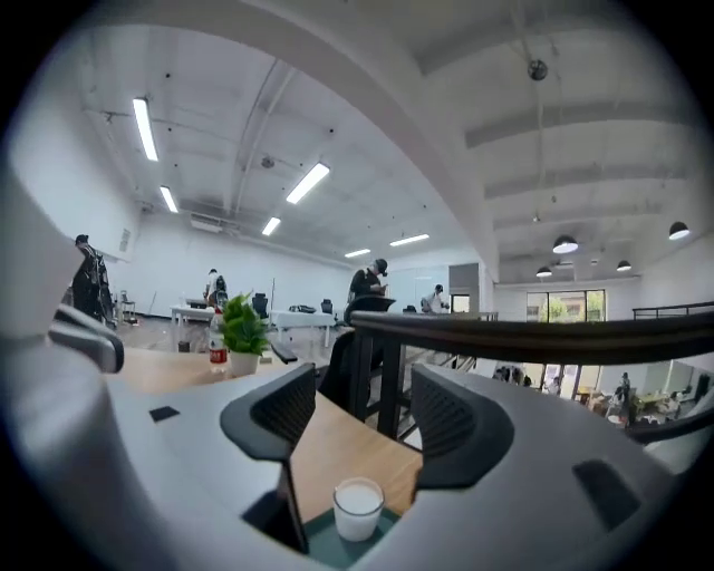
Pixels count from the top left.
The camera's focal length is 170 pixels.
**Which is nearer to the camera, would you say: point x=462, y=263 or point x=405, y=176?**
point x=405, y=176

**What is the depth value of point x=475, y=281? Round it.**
about 4.5 m

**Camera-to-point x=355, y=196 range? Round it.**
about 4.1 m

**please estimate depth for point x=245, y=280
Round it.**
about 4.9 m

